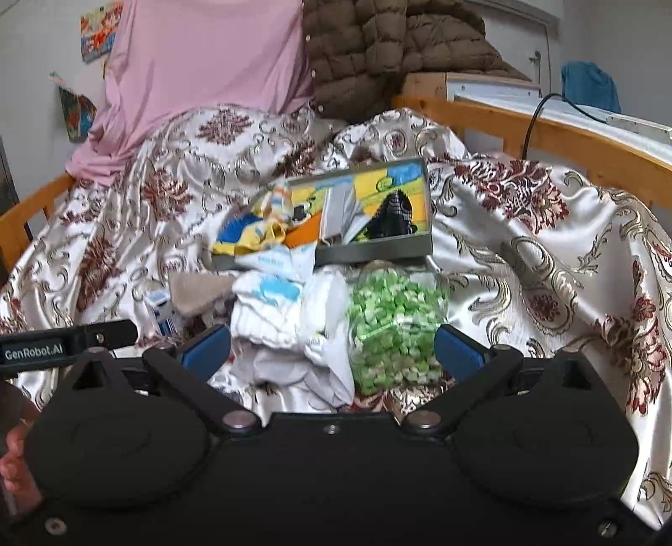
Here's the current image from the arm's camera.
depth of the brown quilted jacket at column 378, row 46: 74.2 cm
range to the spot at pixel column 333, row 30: 80.4 cm
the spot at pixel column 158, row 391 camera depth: 7.5 cm
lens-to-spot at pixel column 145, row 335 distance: 38.6 cm
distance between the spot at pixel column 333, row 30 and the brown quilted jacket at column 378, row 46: 19.7 cm
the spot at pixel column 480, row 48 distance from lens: 81.2 cm
